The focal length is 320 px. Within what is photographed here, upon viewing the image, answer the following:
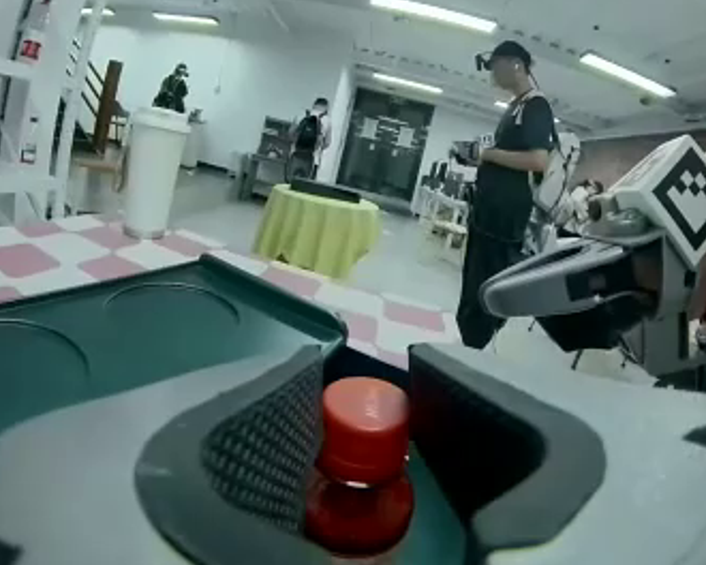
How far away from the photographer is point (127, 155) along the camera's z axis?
39.1 cm

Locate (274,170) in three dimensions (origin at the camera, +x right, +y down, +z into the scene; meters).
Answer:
(-1.130, -1.557, 4.332)

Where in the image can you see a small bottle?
(358,504)

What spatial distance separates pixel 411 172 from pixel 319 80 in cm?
188.2

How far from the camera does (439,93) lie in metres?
4.047

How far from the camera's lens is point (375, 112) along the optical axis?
13.730ft

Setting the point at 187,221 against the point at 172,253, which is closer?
the point at 172,253

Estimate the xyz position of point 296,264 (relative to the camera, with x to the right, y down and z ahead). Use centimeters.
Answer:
(-27.7, -8.3, 158.9)

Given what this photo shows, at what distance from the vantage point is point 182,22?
3515 mm

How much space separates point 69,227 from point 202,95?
4765 mm

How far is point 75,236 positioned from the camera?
1.229ft

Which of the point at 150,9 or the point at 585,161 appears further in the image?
the point at 585,161

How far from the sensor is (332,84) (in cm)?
381.0

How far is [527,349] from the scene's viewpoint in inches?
86.51

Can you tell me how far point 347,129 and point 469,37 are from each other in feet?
6.944

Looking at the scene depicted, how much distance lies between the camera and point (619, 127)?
3.794 m

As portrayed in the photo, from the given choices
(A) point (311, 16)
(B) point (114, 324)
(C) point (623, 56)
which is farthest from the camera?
(A) point (311, 16)

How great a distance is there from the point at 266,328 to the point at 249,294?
0.143 ft
